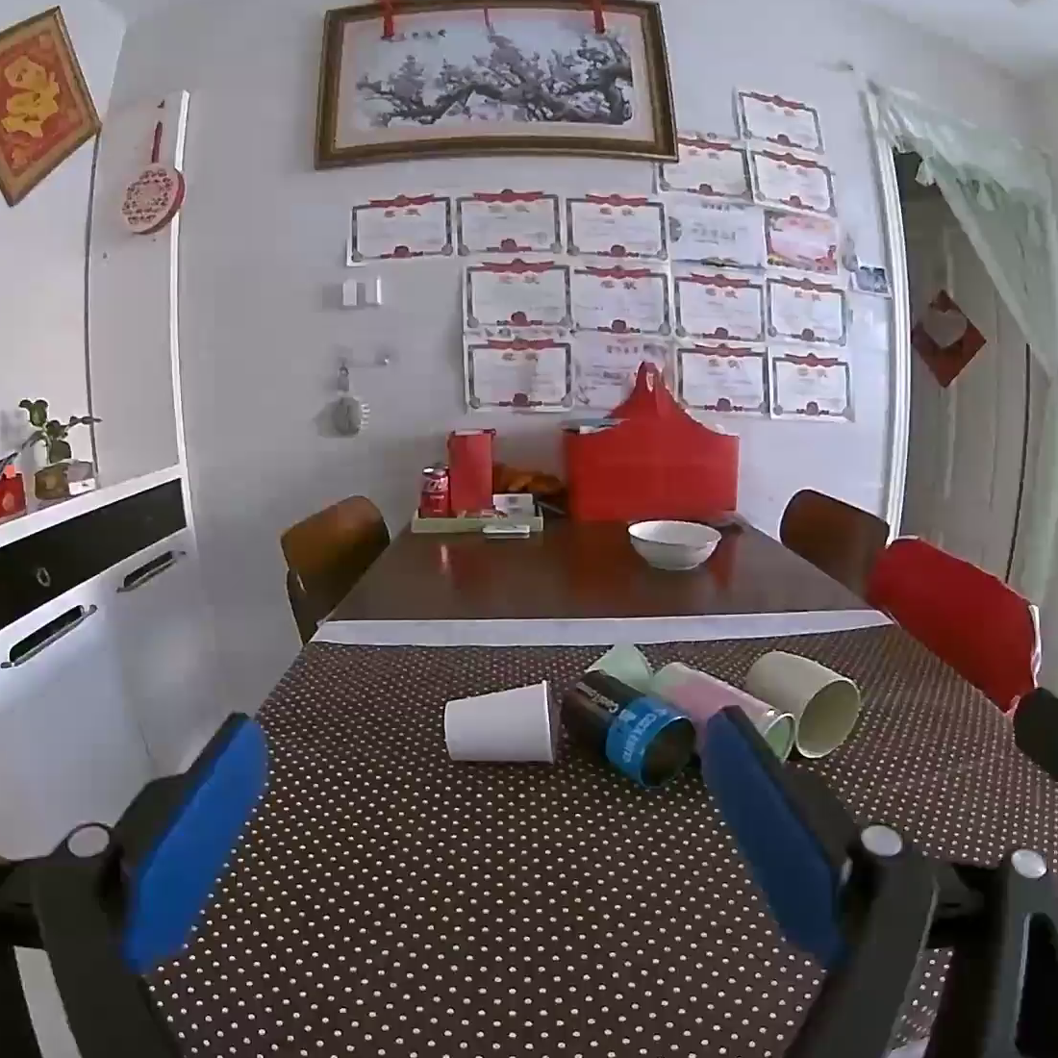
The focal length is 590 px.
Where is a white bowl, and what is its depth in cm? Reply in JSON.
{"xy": [670, 552], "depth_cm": 98.2}
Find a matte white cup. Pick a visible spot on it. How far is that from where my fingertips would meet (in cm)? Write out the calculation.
Where the fingertips would meet: at (479, 710), depth: about 13.1 cm
Matte white cup: at (505, 726), depth: about 47.8 cm
Ahead = object depth - fingertip depth = 47.8 - 13.1 = 34.7 cm
Right of the fingertips: about 2.1 cm
Down from the fingertips: about 10.7 cm
Total distance = sqrt(ahead^2 + right^2 + down^2) = sqrt(34.7^2 + 2.1^2 + 10.7^2) = 36.4 cm
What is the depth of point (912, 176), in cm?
120.8
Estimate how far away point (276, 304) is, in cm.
145.6
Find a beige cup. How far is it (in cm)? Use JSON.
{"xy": [825, 700], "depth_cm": 47.6}
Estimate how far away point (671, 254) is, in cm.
136.6
